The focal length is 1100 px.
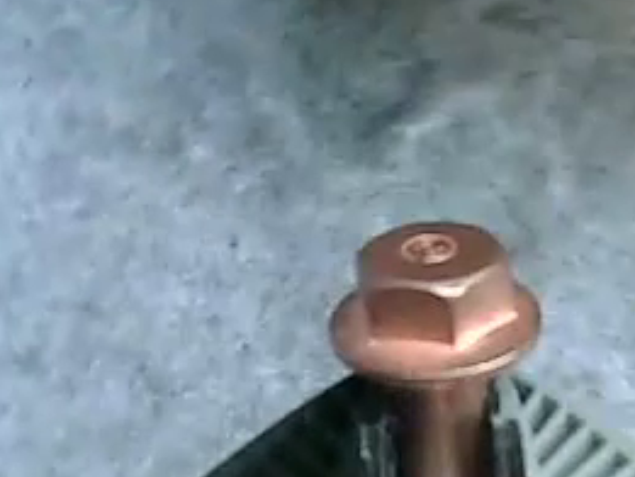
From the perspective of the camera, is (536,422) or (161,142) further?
(161,142)

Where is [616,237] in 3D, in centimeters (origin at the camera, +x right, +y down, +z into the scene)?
(4.3, 0.0, 15.5)

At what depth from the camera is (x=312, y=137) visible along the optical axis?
152mm

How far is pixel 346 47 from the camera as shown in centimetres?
14.9

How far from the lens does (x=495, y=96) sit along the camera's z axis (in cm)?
15.0

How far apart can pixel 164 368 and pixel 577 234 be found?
0.062 m

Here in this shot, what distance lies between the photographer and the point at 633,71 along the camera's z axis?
0.490ft

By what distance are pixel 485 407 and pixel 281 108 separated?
5.4 centimetres

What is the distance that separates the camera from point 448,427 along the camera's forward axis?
0.115 meters

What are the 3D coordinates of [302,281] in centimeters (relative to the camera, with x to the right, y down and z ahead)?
(-0.2, 0.6, 15.6)

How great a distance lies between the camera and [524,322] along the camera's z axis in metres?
0.111

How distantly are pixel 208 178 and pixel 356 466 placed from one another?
55mm

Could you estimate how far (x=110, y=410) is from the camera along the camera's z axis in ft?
0.527

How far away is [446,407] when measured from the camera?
0.115 metres

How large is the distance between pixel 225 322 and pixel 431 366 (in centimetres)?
5.4

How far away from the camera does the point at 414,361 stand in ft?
0.360

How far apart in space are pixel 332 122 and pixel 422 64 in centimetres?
1.5

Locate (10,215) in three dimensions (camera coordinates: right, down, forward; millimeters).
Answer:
(-40, -3, 154)

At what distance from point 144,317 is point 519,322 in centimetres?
6.4

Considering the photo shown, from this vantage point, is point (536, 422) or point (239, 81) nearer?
point (536, 422)
